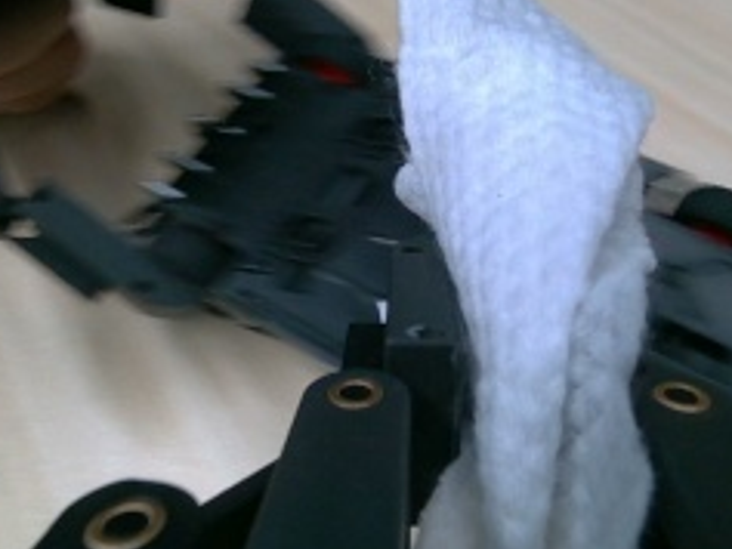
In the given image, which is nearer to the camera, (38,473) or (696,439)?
(696,439)

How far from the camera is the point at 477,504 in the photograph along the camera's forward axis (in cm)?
7.7

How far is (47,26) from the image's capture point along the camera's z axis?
0.584 feet

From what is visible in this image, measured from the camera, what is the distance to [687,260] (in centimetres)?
9.7

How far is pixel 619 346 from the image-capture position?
0.077 metres

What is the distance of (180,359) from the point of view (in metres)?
0.164

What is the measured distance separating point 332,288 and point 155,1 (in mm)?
112

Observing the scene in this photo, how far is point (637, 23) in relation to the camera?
7.50 inches

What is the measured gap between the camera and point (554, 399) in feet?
0.244

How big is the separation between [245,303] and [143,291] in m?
0.020

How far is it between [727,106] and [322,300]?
126mm

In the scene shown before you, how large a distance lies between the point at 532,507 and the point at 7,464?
0.435 feet

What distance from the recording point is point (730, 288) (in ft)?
0.306

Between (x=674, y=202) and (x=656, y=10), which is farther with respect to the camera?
(x=656, y=10)

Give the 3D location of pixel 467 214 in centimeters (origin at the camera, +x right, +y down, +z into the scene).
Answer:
(1.3, -0.8, 8.4)

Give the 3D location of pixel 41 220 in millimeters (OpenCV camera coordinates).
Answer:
(-61, -10, 129)

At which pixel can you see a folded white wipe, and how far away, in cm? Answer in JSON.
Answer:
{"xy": [529, 251], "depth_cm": 7.9}
